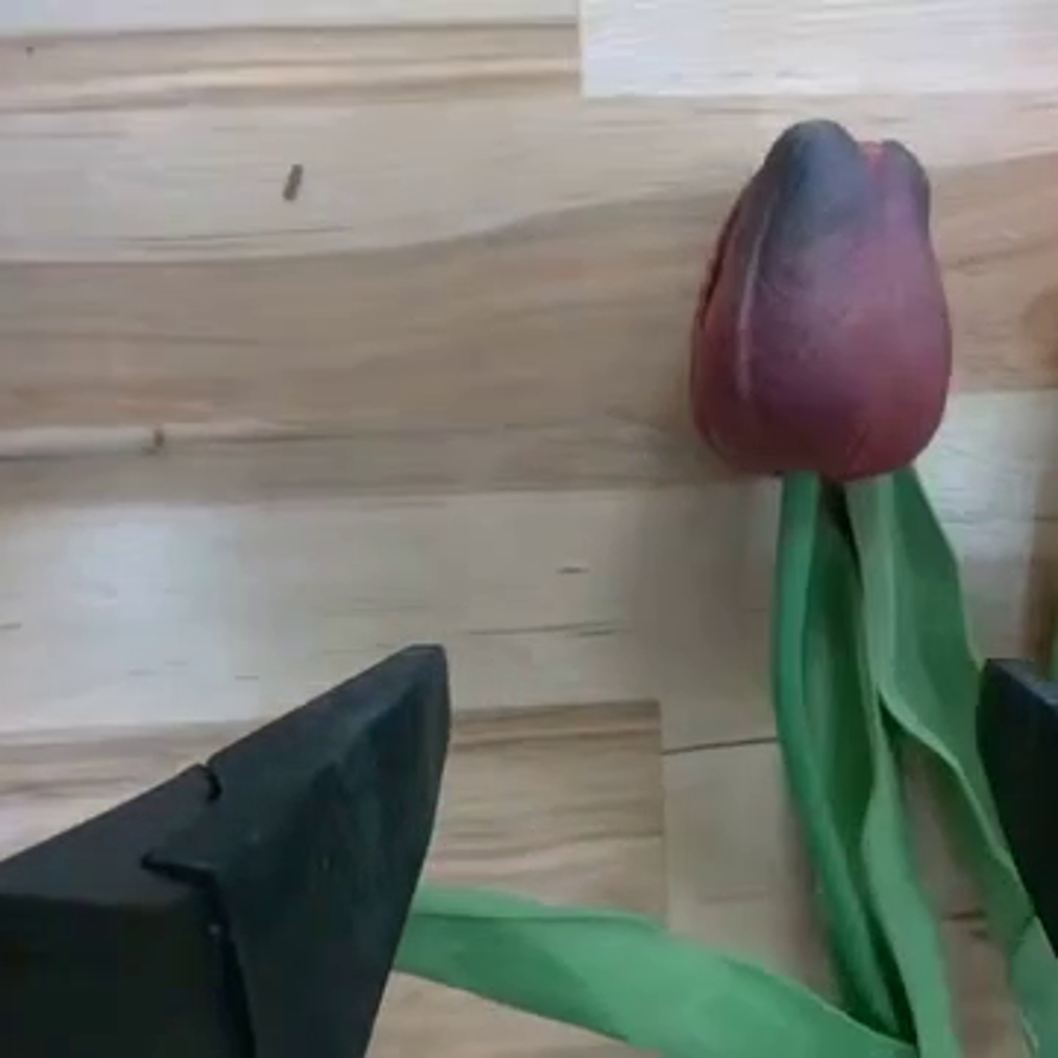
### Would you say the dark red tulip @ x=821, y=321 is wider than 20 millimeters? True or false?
true

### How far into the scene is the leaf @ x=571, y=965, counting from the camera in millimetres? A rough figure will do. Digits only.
145

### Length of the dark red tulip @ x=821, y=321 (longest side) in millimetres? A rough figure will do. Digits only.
43

